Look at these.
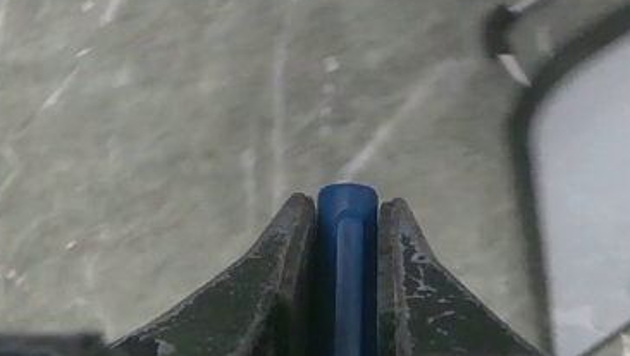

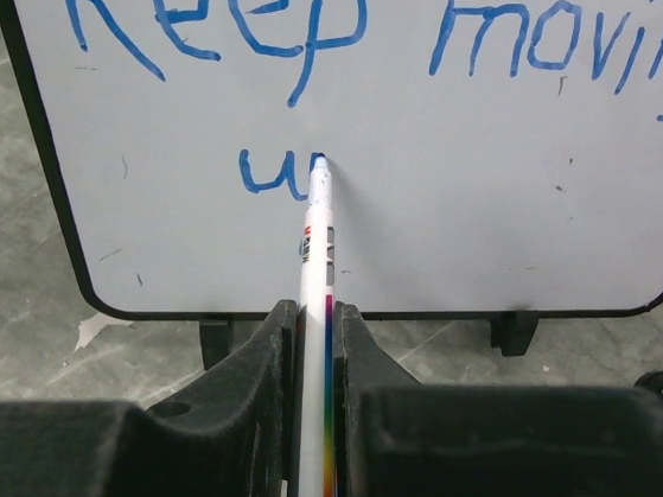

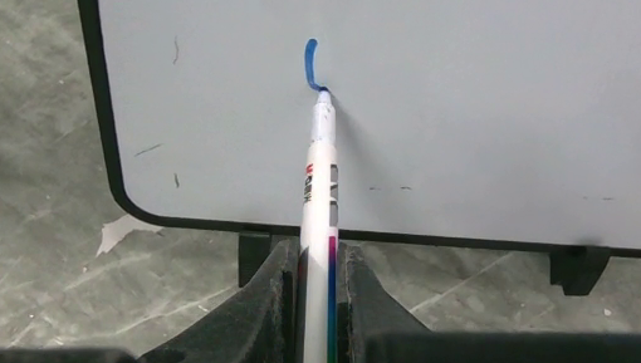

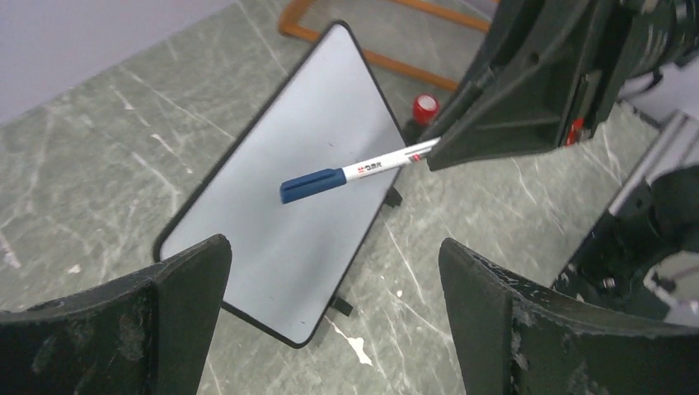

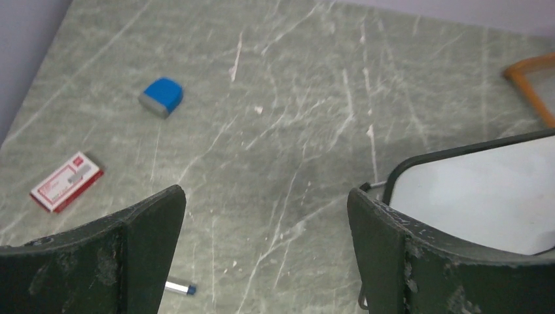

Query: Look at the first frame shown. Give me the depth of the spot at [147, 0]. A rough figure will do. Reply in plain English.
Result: 34 cm from the camera.
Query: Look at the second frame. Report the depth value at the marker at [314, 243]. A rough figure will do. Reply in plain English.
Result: 16 cm or so.
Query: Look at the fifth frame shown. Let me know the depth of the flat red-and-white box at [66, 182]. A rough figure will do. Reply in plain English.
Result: That's 34 cm.
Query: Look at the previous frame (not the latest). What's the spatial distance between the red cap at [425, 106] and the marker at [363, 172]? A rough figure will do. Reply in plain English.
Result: Best guess: 30 cm.
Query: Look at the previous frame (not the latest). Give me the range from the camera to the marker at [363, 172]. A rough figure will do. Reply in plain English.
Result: I'd say 22 cm.
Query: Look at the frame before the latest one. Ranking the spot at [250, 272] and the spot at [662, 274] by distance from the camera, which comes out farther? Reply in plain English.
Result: Probably the spot at [662, 274].
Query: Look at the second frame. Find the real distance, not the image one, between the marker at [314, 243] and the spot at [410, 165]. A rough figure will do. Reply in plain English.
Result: It comes to 7 cm.
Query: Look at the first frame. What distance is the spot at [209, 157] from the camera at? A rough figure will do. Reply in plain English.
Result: About 33 cm from the camera.
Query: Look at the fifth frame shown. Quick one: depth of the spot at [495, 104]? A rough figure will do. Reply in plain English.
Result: Approximately 50 cm.
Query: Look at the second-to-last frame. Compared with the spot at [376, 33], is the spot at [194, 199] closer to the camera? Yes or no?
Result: yes
